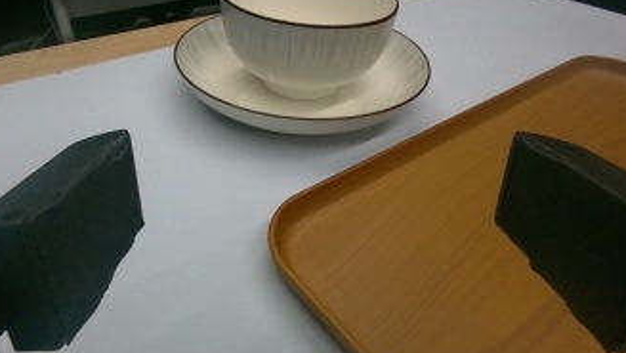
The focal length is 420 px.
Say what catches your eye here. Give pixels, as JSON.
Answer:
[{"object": "bowl", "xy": [312, 25]}]

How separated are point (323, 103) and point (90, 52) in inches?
9.86

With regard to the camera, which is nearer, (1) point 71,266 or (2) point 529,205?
(1) point 71,266

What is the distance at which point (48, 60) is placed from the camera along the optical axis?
1.199ft

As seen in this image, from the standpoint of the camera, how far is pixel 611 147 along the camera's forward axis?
288 mm

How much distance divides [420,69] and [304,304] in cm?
19.8

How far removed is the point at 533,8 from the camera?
52.5 centimetres

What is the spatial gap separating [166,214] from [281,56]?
4.36 inches

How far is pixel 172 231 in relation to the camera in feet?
0.653

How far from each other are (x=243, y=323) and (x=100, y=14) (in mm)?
1732

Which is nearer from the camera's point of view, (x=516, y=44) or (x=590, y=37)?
(x=516, y=44)

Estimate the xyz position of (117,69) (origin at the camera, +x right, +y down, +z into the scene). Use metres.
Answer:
(-0.157, -0.086, 0.322)

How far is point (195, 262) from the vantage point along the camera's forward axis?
0.614 ft

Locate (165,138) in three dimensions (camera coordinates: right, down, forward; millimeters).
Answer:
(-94, -24, 257)

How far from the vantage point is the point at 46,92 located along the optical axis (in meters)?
0.286

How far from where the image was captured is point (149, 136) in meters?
0.256

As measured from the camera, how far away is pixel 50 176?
0.222ft

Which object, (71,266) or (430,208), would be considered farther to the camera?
(430,208)
